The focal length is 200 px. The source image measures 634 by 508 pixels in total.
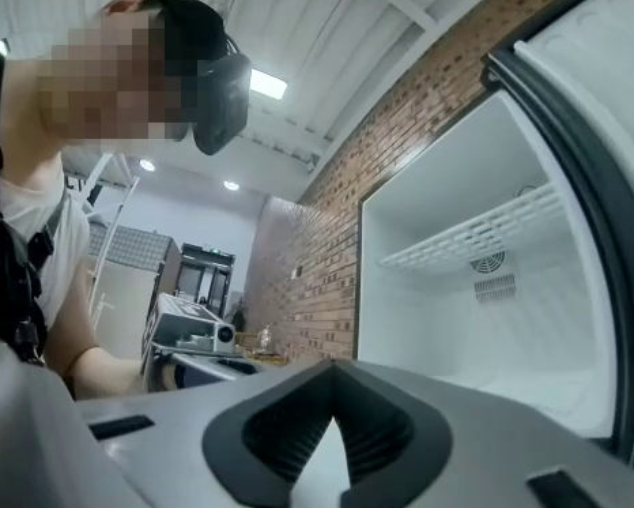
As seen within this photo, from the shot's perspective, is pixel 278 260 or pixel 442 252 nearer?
pixel 442 252

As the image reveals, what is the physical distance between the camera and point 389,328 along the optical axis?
39.5 centimetres

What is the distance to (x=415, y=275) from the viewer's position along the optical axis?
1.517ft

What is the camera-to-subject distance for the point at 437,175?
34.3cm

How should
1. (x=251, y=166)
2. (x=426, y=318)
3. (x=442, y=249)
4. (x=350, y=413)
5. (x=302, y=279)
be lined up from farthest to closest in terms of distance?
1. (x=251, y=166)
2. (x=302, y=279)
3. (x=426, y=318)
4. (x=442, y=249)
5. (x=350, y=413)

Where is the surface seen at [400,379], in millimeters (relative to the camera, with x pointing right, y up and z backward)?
(35, -53, -75)

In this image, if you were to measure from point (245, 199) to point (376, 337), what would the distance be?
5.109 meters

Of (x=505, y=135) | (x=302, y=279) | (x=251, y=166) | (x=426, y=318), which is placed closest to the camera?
(x=505, y=135)

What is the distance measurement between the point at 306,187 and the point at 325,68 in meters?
1.226

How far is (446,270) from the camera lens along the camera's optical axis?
42.4cm

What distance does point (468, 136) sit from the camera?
0.255m

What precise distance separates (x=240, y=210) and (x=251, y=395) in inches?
206.37

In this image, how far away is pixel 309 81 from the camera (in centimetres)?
147.0

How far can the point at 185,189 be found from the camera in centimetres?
441.1

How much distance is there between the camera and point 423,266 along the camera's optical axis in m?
0.419

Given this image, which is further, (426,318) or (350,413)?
(426,318)

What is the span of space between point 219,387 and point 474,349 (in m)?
0.460

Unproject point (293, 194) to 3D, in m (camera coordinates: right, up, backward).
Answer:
(-0.297, 0.732, -2.477)

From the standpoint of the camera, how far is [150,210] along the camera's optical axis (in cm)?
410.8

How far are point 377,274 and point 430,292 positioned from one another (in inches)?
6.31

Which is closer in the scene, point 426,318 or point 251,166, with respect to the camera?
point 426,318

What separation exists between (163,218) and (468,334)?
18.330 feet

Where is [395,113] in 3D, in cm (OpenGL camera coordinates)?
(43.8, 81.7, -100.8)
